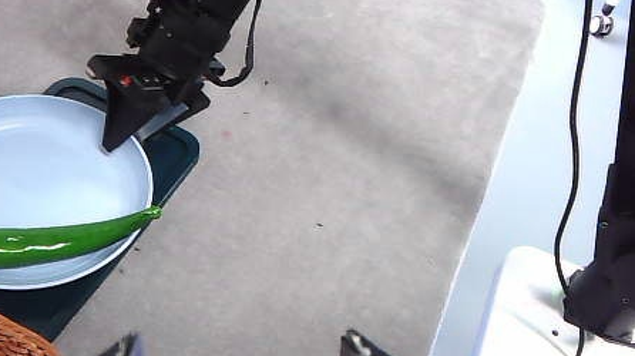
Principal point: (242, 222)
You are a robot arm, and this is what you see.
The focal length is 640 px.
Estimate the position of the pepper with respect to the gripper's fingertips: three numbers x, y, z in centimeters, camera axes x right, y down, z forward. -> (-15.8, -0.9, 37.6)
